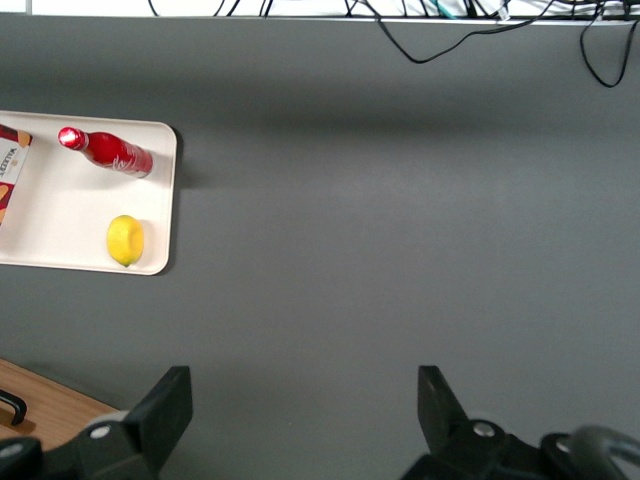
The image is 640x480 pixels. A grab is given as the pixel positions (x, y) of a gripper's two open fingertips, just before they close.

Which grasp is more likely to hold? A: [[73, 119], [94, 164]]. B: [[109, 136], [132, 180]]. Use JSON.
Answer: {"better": "A", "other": "misses"}

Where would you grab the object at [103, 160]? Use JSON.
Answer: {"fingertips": [[81, 115], [94, 167]]}

